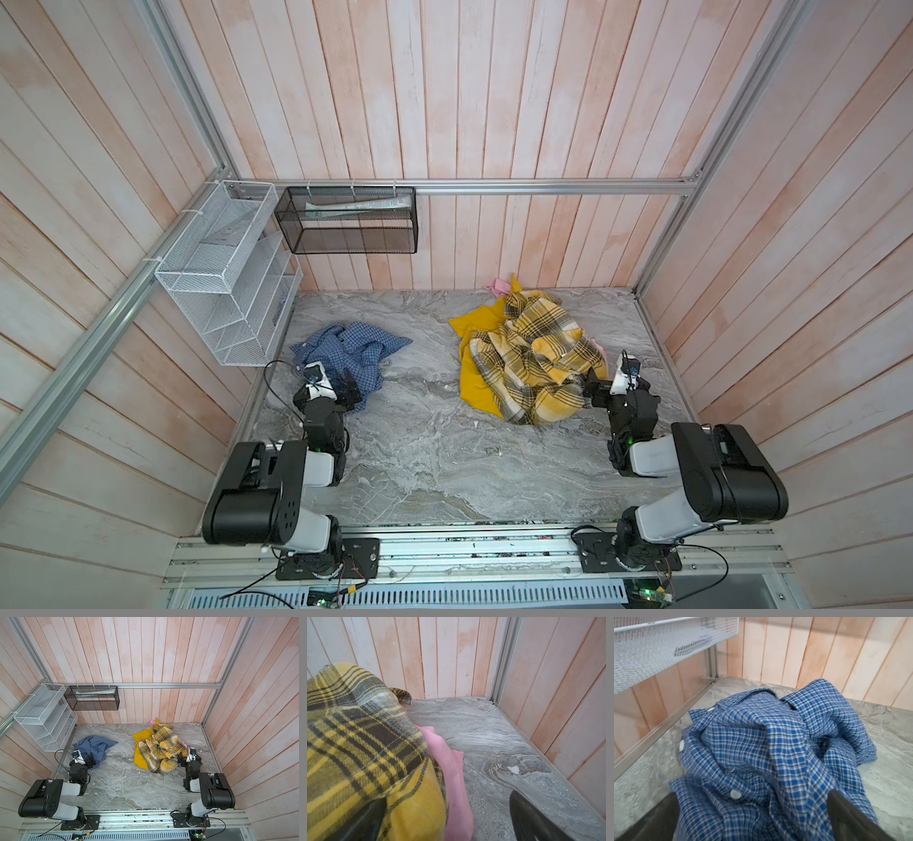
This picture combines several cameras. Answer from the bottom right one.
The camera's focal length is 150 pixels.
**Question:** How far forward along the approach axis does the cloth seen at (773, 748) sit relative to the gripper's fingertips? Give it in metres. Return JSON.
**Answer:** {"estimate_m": 0.028}

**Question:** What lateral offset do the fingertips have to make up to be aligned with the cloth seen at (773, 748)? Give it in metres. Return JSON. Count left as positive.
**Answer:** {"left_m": -0.017}

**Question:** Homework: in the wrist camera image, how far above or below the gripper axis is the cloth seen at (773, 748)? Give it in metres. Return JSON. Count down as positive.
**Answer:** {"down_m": -0.015}

